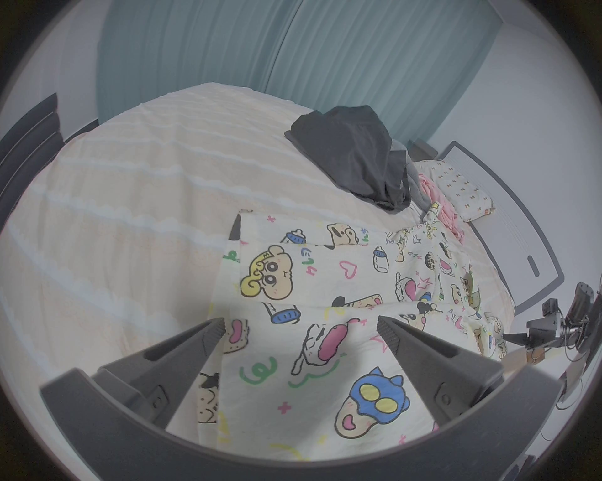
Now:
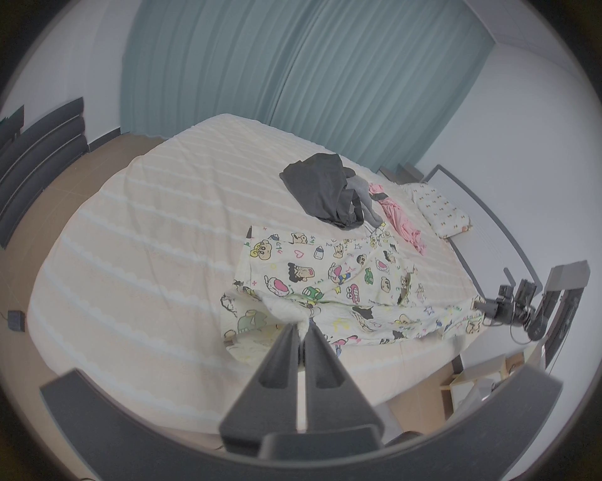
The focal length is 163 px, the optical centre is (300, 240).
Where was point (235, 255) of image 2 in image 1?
[201, 291]
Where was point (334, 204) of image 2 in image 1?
[381, 172]
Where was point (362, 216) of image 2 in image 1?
[409, 194]
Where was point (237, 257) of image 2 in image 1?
[206, 297]
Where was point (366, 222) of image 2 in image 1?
[412, 202]
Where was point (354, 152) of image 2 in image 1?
hidden
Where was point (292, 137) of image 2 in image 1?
[292, 104]
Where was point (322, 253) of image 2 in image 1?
[385, 259]
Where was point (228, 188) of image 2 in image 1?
[200, 149]
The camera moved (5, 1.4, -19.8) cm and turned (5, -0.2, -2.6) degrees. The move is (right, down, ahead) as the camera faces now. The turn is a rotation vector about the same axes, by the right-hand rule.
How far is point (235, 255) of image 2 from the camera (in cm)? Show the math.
Match in image 1: (201, 291)
Lens distortion: too large to triangulate
Depth ≈ 30.1 cm
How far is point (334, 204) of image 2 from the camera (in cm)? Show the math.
Match in image 1: (381, 172)
Lens distortion: too large to triangulate
Depth ≈ 46.9 cm
